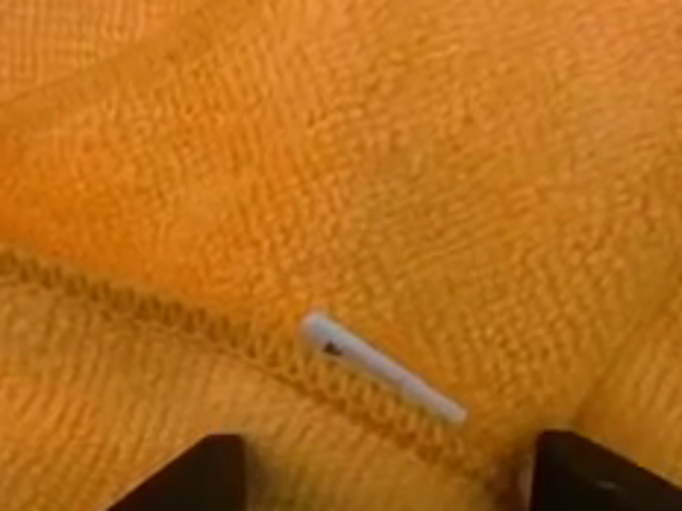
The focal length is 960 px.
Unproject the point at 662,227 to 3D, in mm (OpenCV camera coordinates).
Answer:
(37, -3, 112)

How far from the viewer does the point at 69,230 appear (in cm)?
12.0

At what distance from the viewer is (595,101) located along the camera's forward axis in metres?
0.113

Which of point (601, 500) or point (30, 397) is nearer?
point (601, 500)

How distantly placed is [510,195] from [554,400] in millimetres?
24

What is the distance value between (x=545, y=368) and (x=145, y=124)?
0.058 meters

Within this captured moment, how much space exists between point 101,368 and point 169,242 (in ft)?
0.058

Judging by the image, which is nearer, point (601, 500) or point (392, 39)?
point (601, 500)

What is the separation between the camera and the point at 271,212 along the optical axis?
0.115 m

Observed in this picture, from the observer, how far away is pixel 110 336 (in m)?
0.114

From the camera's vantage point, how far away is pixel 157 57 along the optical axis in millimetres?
124

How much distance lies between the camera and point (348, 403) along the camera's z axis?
0.360 feet

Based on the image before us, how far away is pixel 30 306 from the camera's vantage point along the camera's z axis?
0.114m

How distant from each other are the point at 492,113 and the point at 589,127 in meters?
0.011

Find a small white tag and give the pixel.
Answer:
(383,368)

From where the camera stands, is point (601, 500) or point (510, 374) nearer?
point (601, 500)

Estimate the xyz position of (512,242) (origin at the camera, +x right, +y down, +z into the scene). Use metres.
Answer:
(0.020, -0.001, 0.112)

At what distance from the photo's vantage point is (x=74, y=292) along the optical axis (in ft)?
0.373
